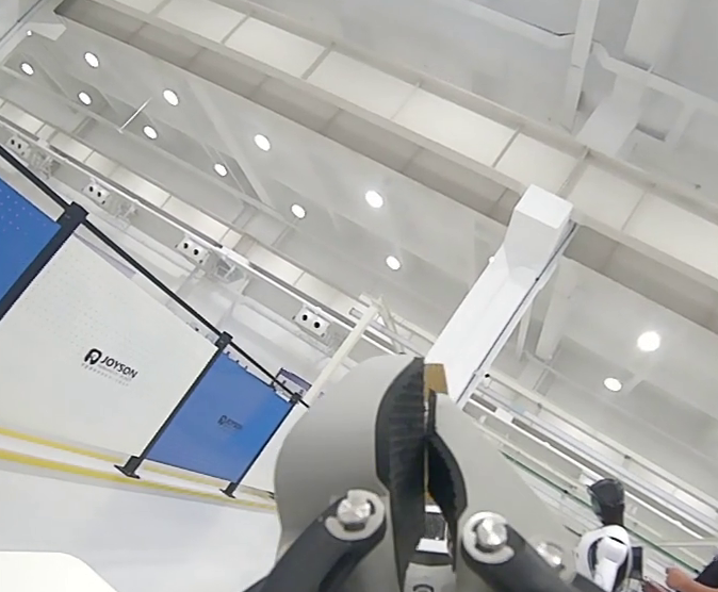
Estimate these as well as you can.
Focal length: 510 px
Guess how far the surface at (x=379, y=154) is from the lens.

359.0 in

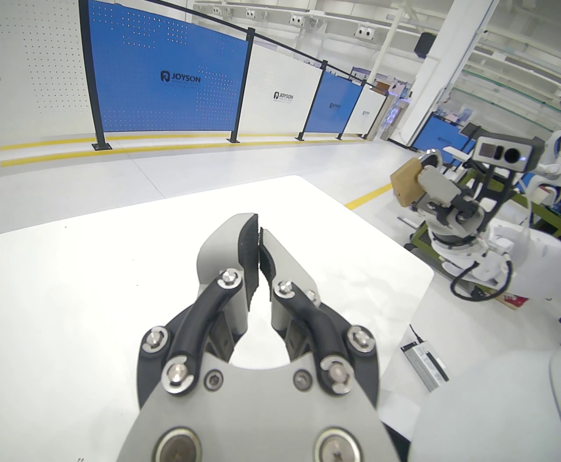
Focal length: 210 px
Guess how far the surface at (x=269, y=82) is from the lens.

97.7 in

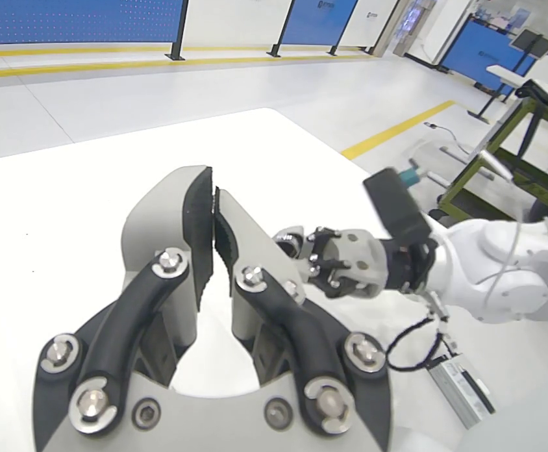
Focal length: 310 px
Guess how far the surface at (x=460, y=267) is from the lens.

13.8 in

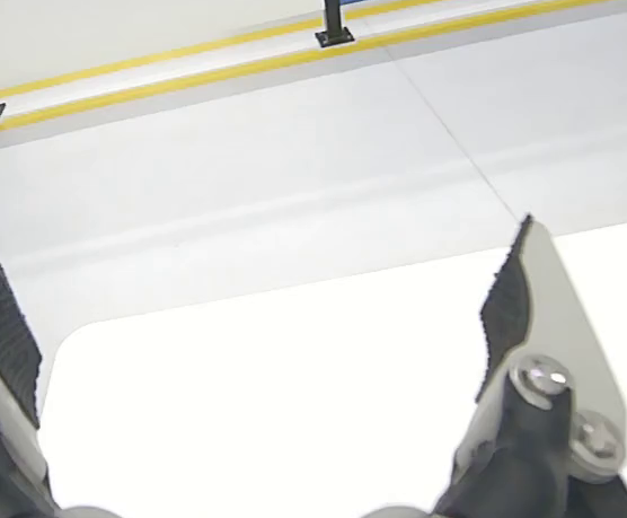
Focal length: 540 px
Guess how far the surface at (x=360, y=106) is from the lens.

67.6 in

